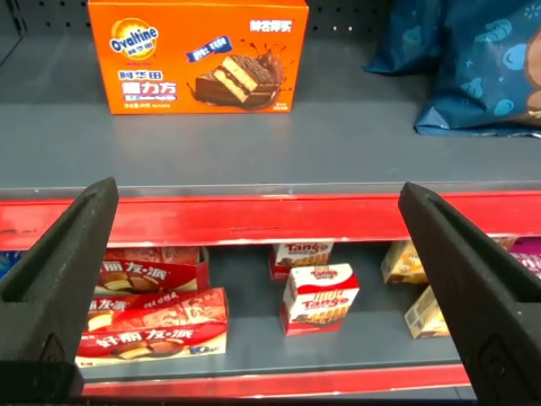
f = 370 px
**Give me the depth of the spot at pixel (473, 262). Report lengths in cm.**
9.3 cm

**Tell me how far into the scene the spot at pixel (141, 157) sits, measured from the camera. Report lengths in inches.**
11.4 in

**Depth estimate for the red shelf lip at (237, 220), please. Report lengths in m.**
0.287 m

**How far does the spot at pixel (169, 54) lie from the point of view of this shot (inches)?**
11.5 in

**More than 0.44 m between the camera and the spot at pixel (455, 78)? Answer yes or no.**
No

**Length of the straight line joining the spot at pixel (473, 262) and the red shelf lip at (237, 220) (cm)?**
20.8 cm

